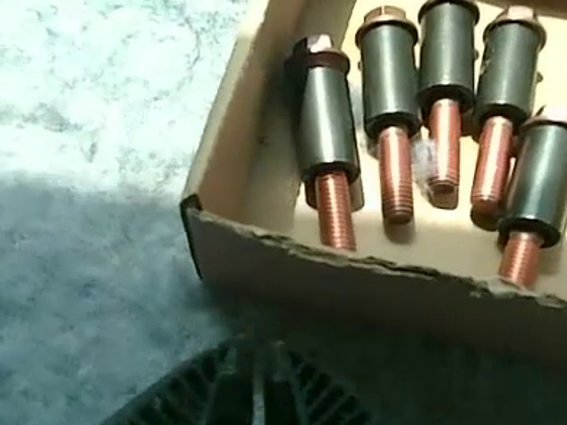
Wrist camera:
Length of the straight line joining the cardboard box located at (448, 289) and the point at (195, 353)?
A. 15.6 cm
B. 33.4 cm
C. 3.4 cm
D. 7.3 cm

D

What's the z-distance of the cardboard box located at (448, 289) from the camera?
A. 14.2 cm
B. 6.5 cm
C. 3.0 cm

A

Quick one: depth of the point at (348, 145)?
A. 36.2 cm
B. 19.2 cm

B

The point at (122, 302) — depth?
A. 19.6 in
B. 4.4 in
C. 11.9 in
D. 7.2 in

D

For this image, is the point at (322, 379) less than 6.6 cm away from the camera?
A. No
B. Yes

A

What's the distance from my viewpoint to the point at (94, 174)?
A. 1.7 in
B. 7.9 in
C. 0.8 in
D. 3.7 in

B

